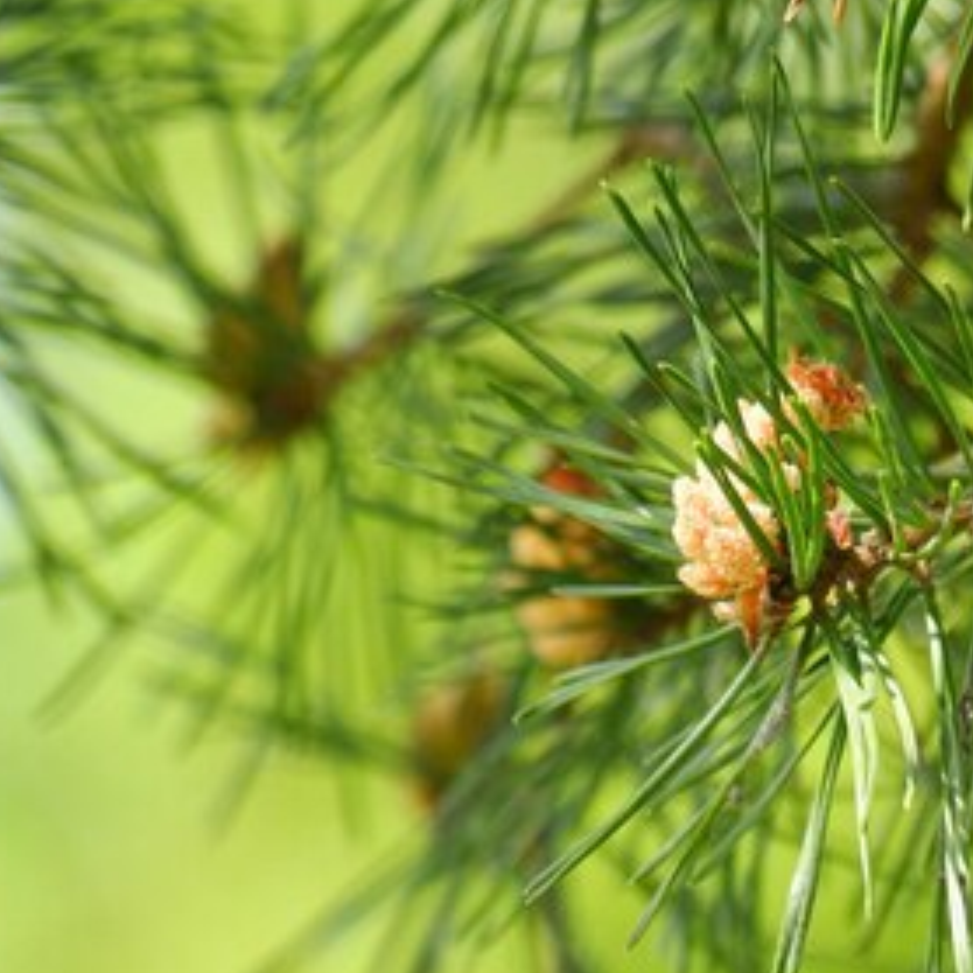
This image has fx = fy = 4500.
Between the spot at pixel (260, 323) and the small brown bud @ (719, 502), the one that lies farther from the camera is the spot at pixel (260, 323).
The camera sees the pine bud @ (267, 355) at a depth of 24in.
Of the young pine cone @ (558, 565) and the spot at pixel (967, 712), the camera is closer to the spot at pixel (967, 712).
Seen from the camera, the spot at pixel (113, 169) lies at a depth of 23in.
